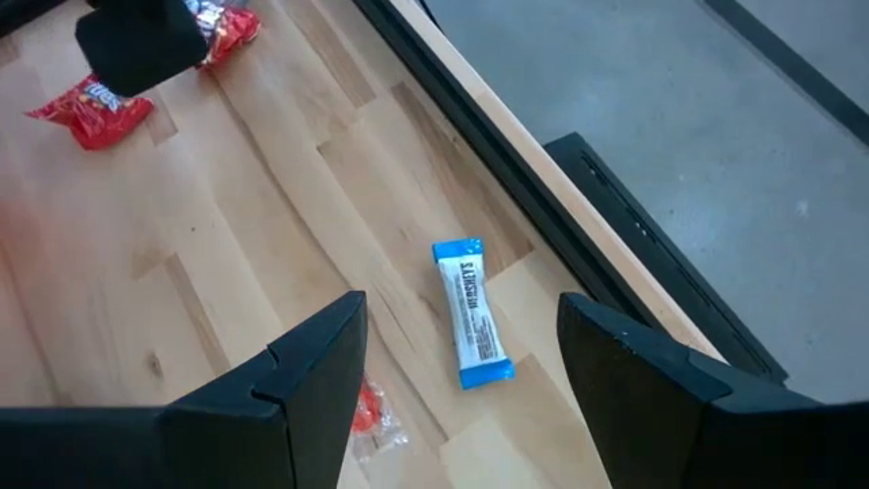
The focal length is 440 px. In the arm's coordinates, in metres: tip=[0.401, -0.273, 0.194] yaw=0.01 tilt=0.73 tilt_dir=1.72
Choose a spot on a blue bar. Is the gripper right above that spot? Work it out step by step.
Blue bar: pixel (471, 313)
Where the gripper would land: (486, 373)
Offset right in the image ~ -0.008 m
Offset up in the image ~ 0.037 m
Image right, in the arm's axes = (cos(yaw), sin(yaw)) = (cos(0.01), sin(0.01)) = (1.000, 0.010)
Image up, in the arm's axes = (-sin(yaw), cos(yaw)) = (-0.010, 1.000)
Move = offset right * image right + offset up * image up = -0.008 * (1.000, 0.010) + 0.037 * (-0.010, 1.000) = (-0.008, 0.037) m
New position = tip + move = (0.401, -0.273) + (-0.008, 0.037) = (0.393, -0.236) m
Distance to move = sqrt((-0.008)**2 + 0.037**2) = 0.038 m
Lined up (within 0.02 m)? 0.038 >= 0.02, so no
